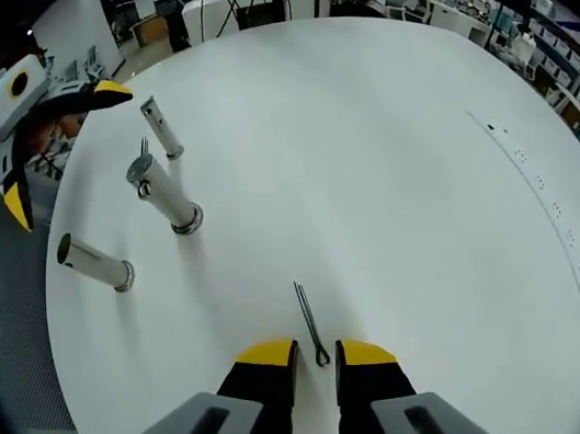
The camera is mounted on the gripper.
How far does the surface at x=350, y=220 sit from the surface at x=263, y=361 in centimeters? 10.5cm
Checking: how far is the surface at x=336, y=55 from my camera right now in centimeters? 28.4cm
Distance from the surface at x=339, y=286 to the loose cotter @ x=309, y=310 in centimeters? 2.3cm
